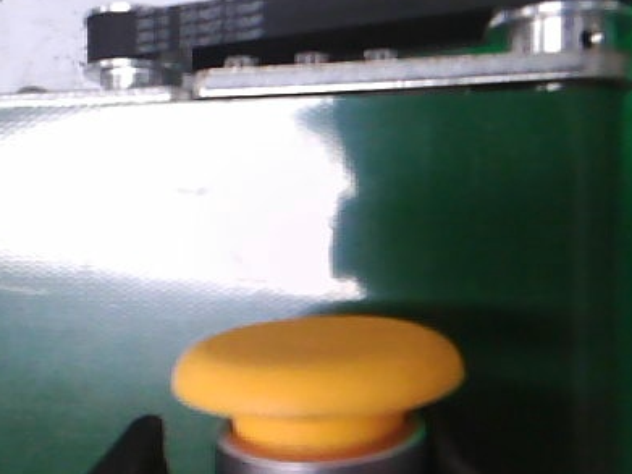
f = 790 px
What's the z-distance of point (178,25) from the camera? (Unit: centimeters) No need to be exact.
18 cm or so.
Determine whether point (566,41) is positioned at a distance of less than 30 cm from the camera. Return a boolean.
True
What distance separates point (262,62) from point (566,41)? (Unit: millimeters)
I'd say 65 mm.
